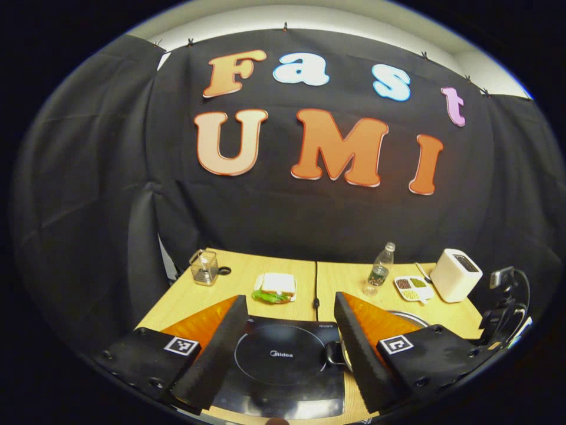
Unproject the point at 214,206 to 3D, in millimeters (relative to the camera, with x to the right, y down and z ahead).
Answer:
(-322, -33, 843)

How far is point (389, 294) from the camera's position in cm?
54.1

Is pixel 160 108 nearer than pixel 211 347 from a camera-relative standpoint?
No

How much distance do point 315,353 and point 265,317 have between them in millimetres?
175

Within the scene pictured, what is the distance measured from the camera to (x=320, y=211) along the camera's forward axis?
0.76m

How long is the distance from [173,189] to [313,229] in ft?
2.33

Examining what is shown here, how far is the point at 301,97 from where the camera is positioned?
62.1cm

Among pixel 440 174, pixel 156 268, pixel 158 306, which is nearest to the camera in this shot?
pixel 158 306

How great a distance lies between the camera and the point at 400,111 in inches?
21.59

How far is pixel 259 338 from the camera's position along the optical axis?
0.35m

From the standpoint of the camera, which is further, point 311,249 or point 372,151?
point 311,249

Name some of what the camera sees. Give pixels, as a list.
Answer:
- pale wooden tabletop (293,277)
- flat black induction cooktop (282,366)

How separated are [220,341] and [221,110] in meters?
0.88

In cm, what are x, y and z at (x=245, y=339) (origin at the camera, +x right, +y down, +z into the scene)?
(-9.0, 33.5, 34.3)

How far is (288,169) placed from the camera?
2.392 ft

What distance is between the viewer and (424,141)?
1.849 ft

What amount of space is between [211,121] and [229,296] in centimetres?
79.6

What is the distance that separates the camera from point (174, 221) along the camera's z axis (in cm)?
86.9
